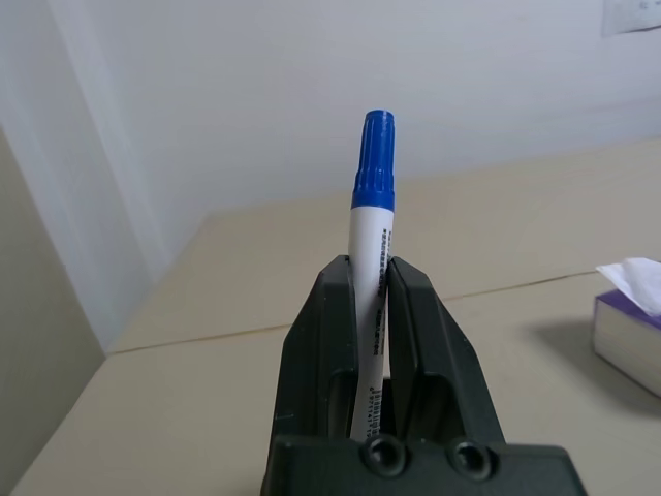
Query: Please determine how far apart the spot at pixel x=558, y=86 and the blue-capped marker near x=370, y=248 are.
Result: About 905 mm.
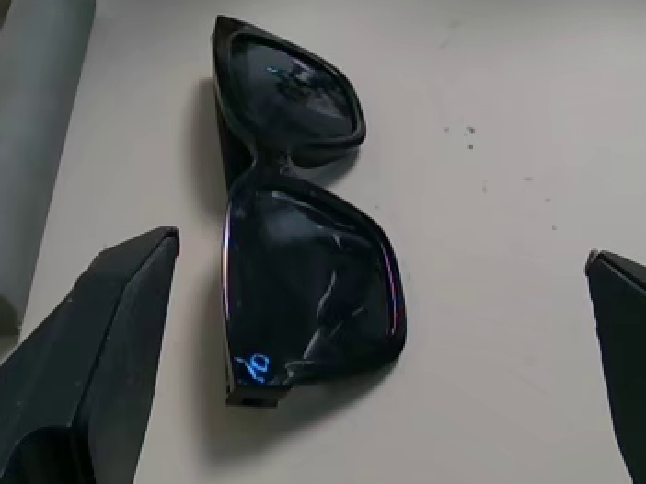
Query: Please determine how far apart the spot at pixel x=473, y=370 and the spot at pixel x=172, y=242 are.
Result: About 104 mm.
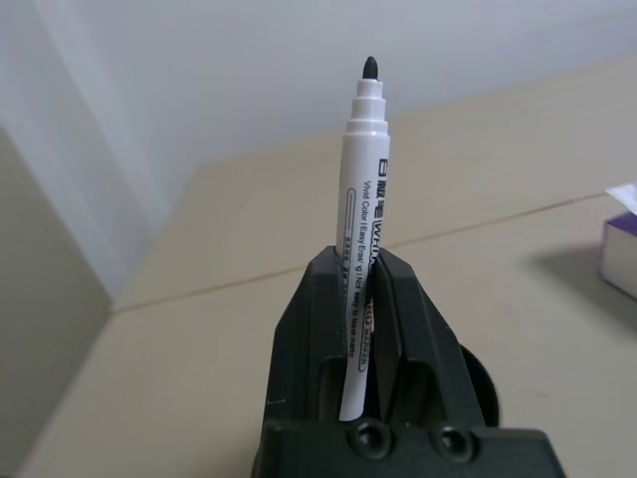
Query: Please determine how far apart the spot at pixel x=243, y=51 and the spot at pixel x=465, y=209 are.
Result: About 538 mm.
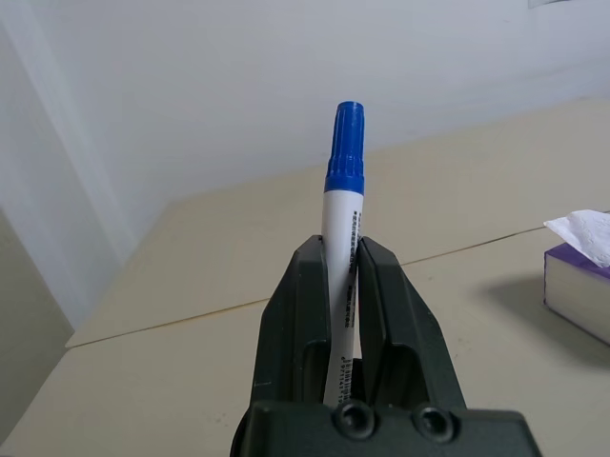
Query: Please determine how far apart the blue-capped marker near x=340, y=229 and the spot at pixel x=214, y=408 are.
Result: About 237 mm.
